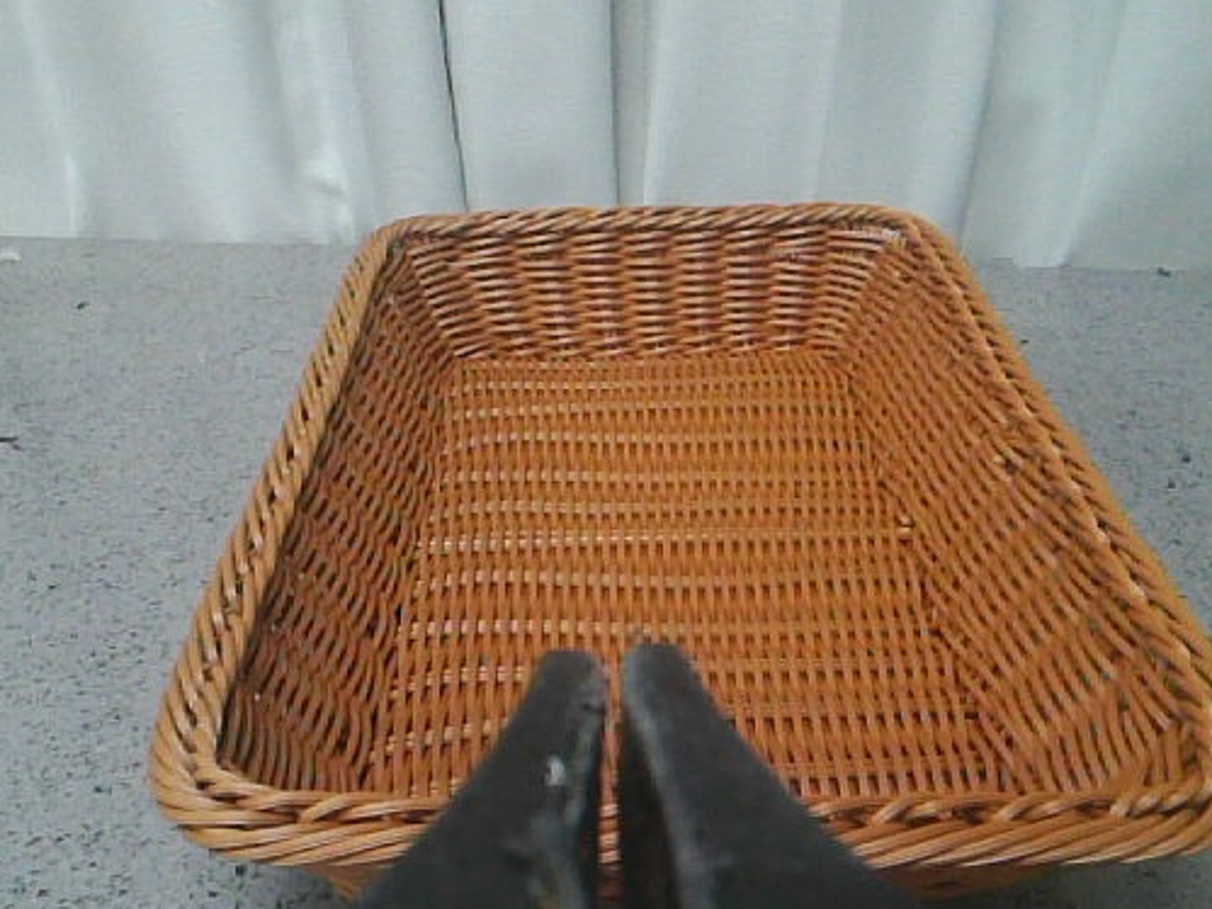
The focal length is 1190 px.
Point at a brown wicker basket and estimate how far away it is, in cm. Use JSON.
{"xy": [746, 436], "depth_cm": 46.5}
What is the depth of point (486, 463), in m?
0.454
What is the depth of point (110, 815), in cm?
32.9
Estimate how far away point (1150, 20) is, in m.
0.561
